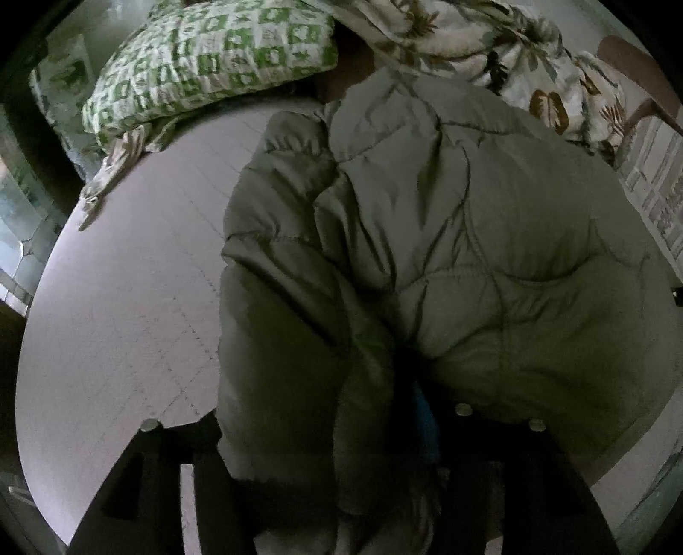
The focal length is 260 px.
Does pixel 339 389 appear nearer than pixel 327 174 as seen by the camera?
Yes

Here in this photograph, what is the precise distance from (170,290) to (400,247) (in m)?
0.197

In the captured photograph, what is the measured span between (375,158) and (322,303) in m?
0.084

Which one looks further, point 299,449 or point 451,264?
point 451,264

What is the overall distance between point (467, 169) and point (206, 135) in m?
0.403

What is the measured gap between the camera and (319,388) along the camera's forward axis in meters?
0.081

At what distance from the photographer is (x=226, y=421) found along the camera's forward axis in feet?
0.229

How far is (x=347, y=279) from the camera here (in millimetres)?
111

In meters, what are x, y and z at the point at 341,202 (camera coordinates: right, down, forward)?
(0.000, -0.042, 0.117)

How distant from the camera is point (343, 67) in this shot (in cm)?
33.8

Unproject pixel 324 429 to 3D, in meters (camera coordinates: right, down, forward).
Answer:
(-0.005, 0.043, 0.074)

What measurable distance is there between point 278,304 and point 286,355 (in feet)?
0.065

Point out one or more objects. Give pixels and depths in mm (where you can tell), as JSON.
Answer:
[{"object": "padded olive jacket", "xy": [448, 256], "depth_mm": 101}, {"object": "green checked pillow", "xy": [204, 54]}, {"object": "bed sheet", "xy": [128, 299], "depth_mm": 193}]

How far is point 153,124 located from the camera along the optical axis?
317 mm

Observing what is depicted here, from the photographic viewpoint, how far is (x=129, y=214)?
257 mm

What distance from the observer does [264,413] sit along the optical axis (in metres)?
0.072

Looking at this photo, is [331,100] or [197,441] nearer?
[197,441]

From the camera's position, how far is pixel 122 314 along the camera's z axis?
0.184 m
